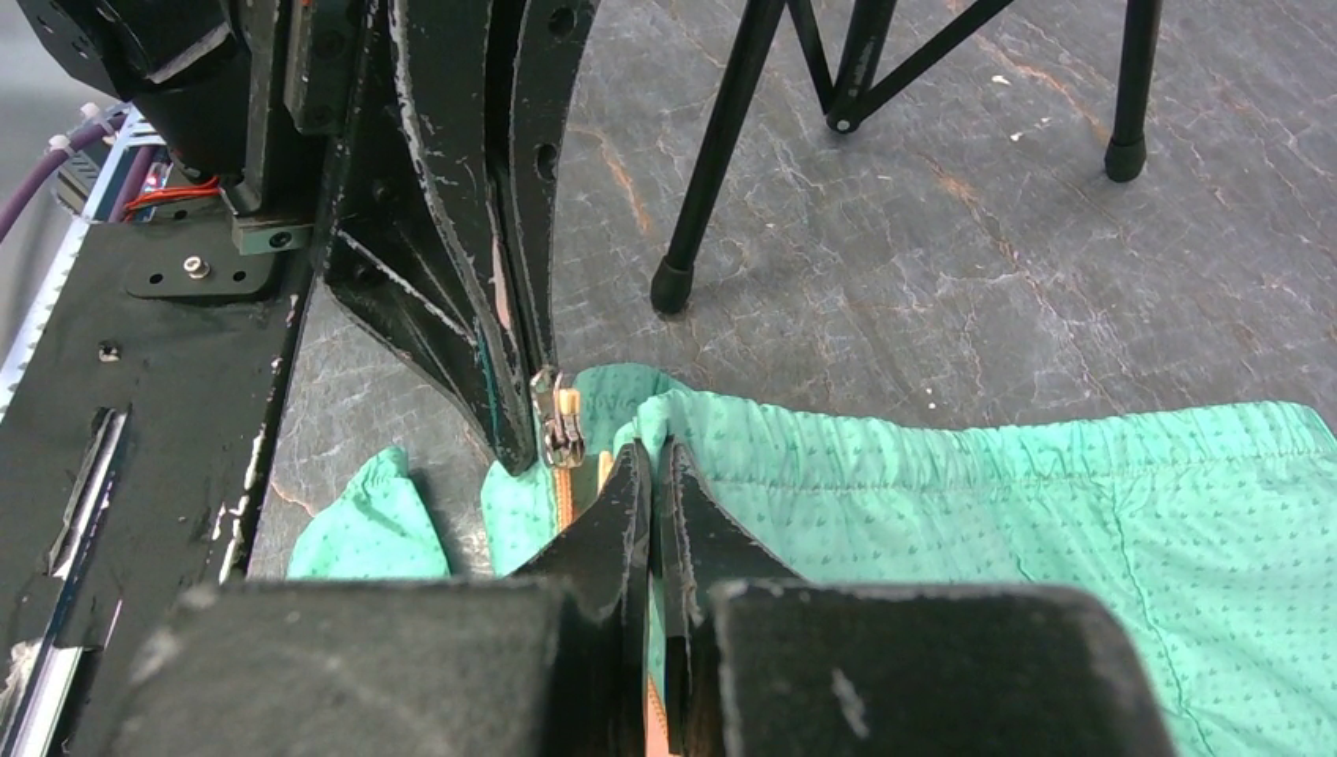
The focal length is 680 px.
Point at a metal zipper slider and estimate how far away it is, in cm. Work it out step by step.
Location: (554, 395)
Edges: (550, 367), (567, 468)
Apparent size = √((567 - 550)² + (468 - 367)²) = 102 px
Physical size ≈ 2.7 cm
Distance from the camera = focal length × physical size / apparent size = 680 × 2.7 / 102 = 18.0 cm
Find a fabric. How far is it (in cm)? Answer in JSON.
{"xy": [1162, 508], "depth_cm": 24.1}
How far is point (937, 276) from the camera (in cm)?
33.9
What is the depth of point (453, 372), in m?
0.192
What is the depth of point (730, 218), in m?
0.356
